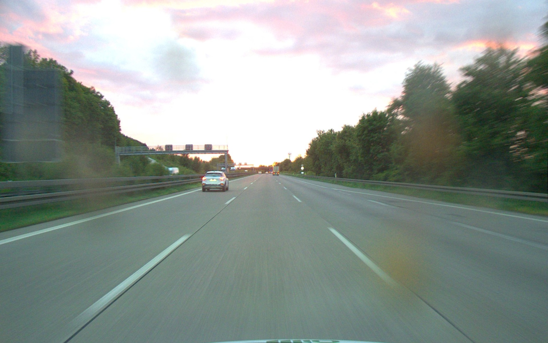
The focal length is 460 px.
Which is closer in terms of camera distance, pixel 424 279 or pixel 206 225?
pixel 424 279

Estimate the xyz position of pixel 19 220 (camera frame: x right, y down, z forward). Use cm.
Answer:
(-739, 141, 1315)

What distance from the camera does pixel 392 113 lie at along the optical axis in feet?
165

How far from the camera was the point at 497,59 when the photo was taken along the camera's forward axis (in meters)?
30.4

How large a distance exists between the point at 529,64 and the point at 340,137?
5897cm

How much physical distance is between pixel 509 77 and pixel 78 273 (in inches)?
1168

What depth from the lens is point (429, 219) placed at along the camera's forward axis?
616 inches

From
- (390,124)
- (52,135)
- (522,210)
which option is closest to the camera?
(52,135)

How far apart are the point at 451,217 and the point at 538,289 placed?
10.4m

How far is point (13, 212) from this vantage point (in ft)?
45.6

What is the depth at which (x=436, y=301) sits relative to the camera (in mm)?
5609

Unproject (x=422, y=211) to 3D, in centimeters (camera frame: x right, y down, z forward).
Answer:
(585, 166, 1876)

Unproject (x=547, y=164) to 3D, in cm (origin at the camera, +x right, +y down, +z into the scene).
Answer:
(1358, -22, 2325)

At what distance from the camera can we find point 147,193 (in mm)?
28615

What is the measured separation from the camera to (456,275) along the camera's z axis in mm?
7047

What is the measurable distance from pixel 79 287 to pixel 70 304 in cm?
61

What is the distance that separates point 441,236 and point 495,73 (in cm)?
2207

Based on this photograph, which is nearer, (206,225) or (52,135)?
(206,225)

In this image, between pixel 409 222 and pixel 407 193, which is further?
pixel 407 193

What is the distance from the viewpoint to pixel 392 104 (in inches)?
1932

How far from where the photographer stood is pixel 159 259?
8.07 metres

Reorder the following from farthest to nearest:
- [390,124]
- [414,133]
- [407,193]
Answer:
[390,124]
[414,133]
[407,193]

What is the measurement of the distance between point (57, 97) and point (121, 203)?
5.86 m
